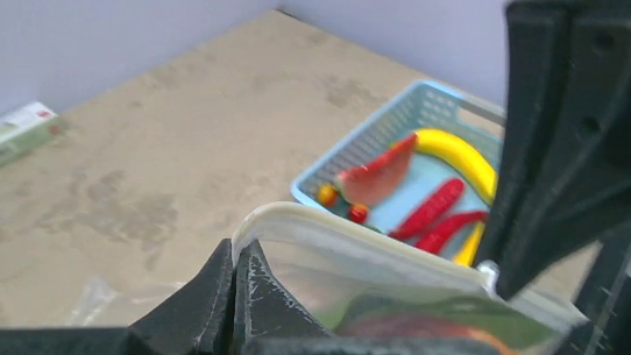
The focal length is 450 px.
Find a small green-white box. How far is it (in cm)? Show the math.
Pixel: (8, 137)
Endpoints: (5, 115), (24, 153)
Apparent size = sqrt((24 - 5)**2 + (153 - 115)**2) = 42 px
Real size ~ 6.3 cm
Depth = focal length * real size / apparent size = 450 * 6.3 / 42 = 67.5 cm
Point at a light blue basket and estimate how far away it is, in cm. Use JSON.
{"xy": [427, 104], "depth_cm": 64.0}
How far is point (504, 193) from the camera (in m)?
0.204
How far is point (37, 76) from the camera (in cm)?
66.5
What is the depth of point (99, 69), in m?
0.734
